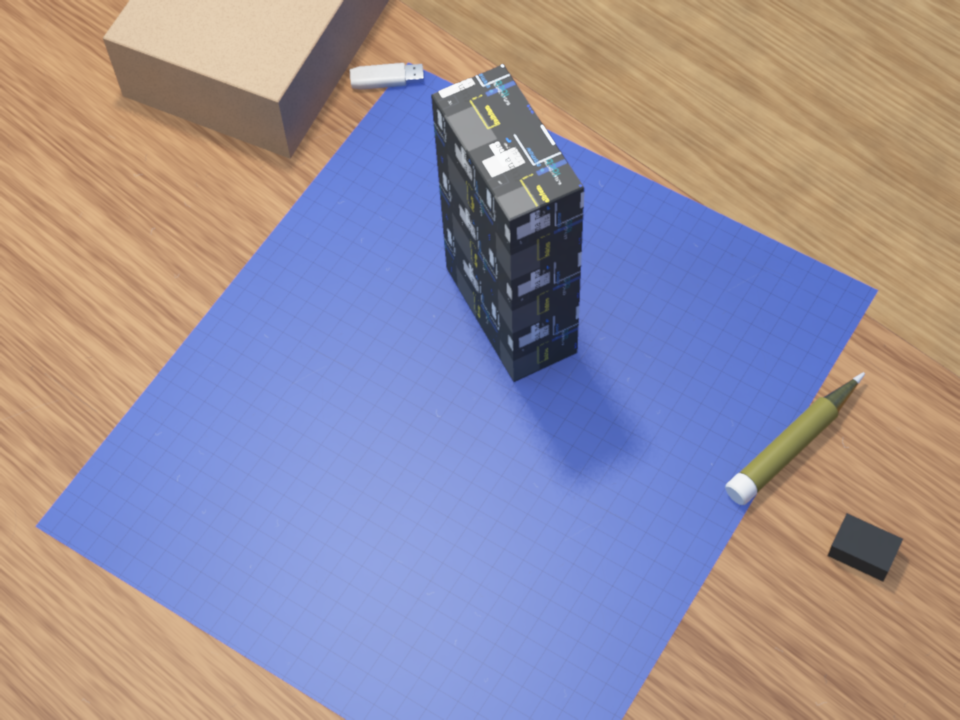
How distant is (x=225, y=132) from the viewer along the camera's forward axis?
1115mm

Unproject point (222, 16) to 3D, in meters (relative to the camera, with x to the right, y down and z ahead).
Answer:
(-0.164, -0.219, 1.087)

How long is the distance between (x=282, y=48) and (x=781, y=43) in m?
0.984

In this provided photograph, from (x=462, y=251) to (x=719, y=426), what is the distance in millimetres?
183

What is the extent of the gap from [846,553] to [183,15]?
0.530 metres

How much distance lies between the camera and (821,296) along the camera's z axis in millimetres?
1046

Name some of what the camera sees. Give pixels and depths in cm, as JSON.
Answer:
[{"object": "box", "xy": [509, 220], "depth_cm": 86.8}, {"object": "block", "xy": [865, 547], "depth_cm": 95.0}]

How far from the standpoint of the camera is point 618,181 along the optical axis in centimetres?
109.1

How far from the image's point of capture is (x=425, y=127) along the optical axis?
1.116m

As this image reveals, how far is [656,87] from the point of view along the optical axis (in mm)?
1901

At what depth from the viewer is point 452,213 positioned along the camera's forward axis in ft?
3.219

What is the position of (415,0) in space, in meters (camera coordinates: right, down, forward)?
(-0.075, -0.415, 1.971)

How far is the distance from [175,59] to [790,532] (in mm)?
477

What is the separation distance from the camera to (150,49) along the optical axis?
1076 mm

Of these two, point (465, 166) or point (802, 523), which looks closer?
point (465, 166)

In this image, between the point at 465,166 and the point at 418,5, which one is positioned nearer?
the point at 465,166

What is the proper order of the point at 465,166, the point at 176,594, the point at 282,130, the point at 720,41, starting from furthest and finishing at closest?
the point at 720,41 → the point at 282,130 → the point at 176,594 → the point at 465,166

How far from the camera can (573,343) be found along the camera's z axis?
40.06 inches
